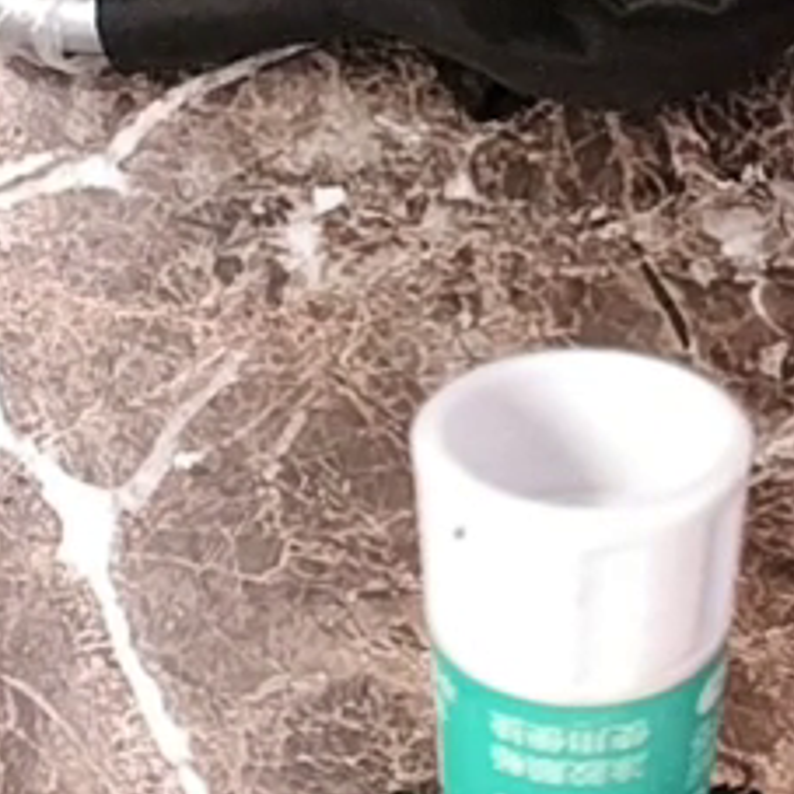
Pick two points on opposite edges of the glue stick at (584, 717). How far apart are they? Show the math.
Real span: about 1.7 cm
Endpoints: (438, 717), (718, 717)
Span in pixels = 718 - 438 = 280 px
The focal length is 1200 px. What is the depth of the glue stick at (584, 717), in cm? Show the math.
Depth = focal length * real span / span in pixels = 1200 * 1.7 / 280 = 7.3 cm
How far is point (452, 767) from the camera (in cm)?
7.2
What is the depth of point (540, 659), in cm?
6.4
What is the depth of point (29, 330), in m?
0.213
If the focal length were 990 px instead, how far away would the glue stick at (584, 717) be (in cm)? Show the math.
Depth = focal length * real span / span in pixels = 990 * 1.7 / 280 = 6.0 cm
